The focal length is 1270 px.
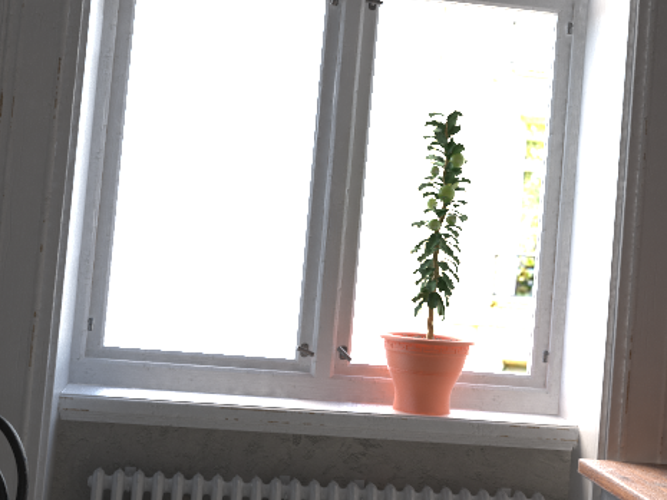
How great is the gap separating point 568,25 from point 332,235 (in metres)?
0.91

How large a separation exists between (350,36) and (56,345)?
3.81 ft

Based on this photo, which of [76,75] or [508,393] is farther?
[508,393]

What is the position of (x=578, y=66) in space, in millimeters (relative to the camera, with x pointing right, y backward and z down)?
(698, -3565, -522)

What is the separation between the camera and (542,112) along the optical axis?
23.7 feet

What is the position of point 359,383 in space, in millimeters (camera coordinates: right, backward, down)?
(72, -3515, 364)

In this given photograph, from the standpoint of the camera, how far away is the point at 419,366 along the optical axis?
3.34 metres

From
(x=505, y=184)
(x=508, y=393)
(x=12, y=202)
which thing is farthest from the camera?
(x=505, y=184)

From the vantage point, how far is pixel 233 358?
350 cm

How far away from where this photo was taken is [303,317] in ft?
11.6

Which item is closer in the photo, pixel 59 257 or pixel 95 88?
pixel 59 257

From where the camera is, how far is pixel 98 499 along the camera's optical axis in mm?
3193

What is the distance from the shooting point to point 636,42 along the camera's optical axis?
125 inches

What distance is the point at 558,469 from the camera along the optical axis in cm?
343

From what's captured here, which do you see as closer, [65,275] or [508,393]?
[65,275]

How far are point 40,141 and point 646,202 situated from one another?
4.91 ft

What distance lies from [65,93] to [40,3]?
22cm

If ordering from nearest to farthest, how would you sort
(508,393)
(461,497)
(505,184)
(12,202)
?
(12,202) < (461,497) < (508,393) < (505,184)

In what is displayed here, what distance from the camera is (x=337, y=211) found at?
3500 mm

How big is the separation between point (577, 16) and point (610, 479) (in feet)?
4.44

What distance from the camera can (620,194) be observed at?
320 cm

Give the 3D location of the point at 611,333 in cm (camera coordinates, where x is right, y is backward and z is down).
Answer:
(70, -321, 21)

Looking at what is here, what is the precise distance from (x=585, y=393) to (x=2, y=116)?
163 centimetres
